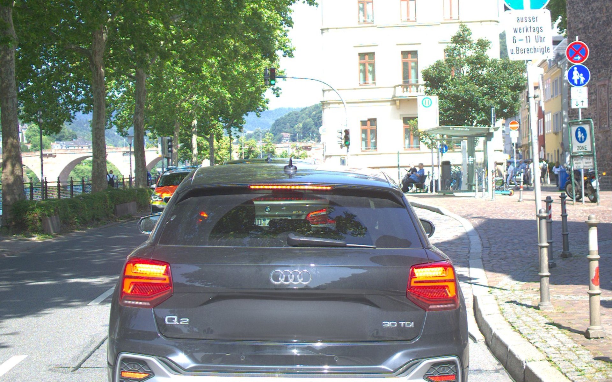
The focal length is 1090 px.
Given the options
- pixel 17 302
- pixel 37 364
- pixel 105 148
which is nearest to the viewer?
pixel 37 364

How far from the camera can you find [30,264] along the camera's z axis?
59.7ft

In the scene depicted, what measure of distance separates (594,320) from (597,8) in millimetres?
46097

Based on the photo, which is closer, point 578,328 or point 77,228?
point 578,328

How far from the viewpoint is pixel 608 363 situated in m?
7.32

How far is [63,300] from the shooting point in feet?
40.6

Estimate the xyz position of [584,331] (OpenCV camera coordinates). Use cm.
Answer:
(219, 113, 856)

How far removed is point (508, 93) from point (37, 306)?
110ft

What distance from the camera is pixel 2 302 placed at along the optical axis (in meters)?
12.6

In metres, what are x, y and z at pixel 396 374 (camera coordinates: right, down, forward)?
(0.41, 0.83, 4.88)

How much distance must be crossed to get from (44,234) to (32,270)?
920 centimetres

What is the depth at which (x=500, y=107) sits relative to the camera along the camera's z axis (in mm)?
43100

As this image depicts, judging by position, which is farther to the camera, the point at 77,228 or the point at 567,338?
the point at 77,228

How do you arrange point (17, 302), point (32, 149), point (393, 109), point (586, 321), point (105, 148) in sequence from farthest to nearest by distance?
point (393, 109) → point (105, 148) → point (32, 149) → point (17, 302) → point (586, 321)

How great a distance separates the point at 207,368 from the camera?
4.87 metres

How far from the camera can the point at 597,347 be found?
25.6ft

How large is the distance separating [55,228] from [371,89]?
144ft

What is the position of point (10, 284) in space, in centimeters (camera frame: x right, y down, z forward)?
(-403, 133, 1499)

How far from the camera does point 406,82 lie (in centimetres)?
6856

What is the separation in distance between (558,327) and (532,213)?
16983 millimetres

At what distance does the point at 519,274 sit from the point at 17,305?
6.08m

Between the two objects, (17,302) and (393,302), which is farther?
(17,302)

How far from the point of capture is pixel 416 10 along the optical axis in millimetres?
68700
